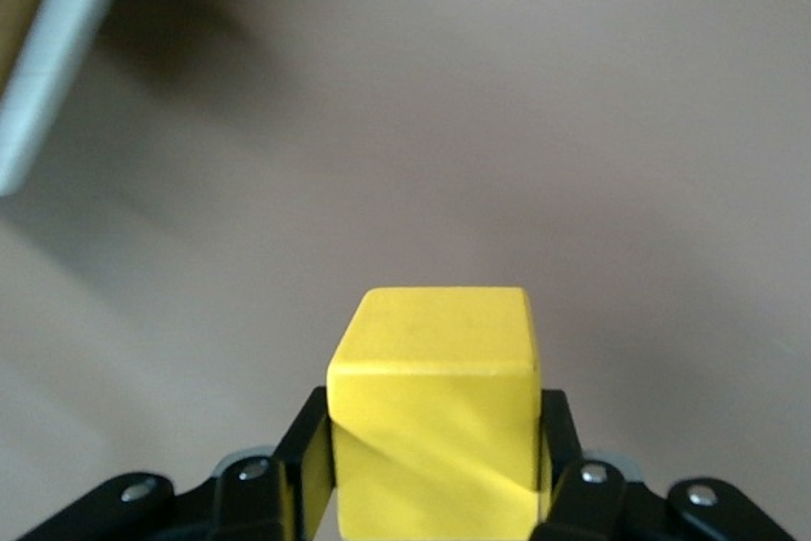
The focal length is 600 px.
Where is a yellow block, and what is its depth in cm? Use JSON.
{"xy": [436, 365], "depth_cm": 13.7}
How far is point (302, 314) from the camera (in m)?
0.47
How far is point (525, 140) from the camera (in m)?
0.40
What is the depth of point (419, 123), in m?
0.41
